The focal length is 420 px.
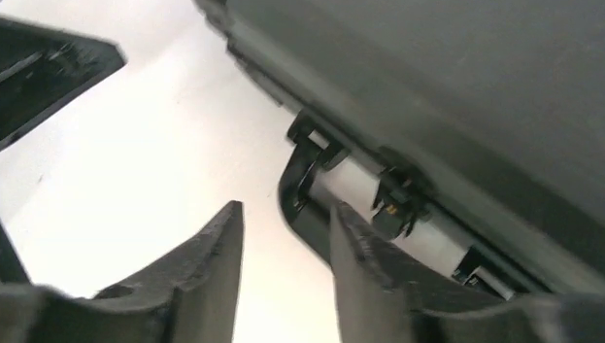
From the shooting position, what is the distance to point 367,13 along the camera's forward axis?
0.189m

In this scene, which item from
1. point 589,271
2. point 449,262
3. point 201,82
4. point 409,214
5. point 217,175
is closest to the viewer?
point 589,271

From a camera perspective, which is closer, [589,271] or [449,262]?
[589,271]

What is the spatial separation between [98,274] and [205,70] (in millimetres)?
177

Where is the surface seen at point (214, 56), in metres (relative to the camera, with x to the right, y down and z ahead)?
(-0.072, -0.094, 0.338)

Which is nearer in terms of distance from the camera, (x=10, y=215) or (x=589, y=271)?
(x=589, y=271)

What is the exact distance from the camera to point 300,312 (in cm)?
26.2

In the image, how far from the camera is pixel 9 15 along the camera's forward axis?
16.93 inches

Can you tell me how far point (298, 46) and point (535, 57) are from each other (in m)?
0.103

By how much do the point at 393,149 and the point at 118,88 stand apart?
0.263 meters

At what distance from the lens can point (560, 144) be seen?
15.8 cm

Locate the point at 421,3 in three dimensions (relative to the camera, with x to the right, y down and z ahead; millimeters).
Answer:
(52, -73, 181)

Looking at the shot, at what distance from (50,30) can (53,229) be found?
209 millimetres

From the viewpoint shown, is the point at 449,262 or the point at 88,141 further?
the point at 88,141

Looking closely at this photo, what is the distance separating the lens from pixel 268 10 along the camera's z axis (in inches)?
8.24

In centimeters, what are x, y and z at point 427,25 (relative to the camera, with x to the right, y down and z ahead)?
(5.4, -6.3, 18.0)

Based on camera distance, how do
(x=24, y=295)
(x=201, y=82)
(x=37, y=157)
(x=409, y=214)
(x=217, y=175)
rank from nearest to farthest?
(x=24, y=295)
(x=409, y=214)
(x=217, y=175)
(x=201, y=82)
(x=37, y=157)

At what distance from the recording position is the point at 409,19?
0.183 m

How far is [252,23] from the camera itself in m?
0.215

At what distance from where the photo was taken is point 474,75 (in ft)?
0.562

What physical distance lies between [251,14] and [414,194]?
125 mm

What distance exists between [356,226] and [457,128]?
0.083m

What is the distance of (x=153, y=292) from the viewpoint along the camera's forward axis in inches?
2.80
